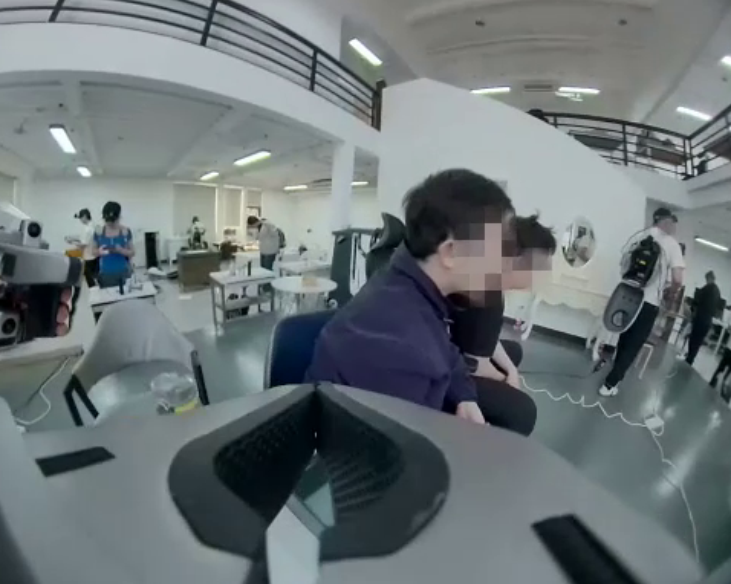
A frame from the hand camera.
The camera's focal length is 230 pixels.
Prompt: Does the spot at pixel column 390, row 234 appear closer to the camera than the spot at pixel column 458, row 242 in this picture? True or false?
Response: false

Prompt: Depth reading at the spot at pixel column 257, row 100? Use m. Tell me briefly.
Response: The depth is 1.71 m.

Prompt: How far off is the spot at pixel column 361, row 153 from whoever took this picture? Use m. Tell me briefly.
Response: 3.44 m from the camera.

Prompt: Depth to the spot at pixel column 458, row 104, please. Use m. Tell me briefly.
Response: Around 2.71 m.

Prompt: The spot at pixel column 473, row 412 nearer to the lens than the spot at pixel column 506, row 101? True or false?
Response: true

